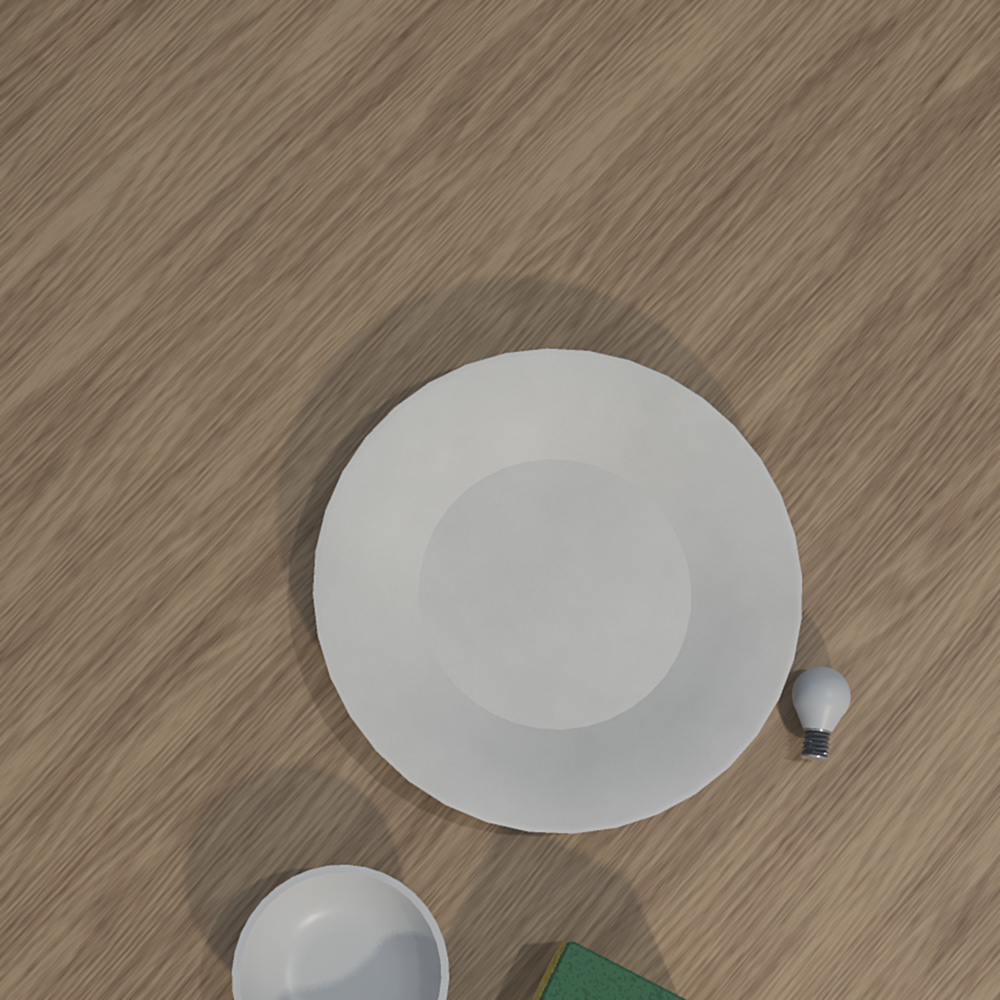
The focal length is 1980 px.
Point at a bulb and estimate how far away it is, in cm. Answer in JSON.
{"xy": [819, 708], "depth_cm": 81.7}
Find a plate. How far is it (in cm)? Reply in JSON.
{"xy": [557, 591], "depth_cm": 83.8}
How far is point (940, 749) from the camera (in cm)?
83.8
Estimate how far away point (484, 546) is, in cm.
84.0
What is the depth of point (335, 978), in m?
0.799
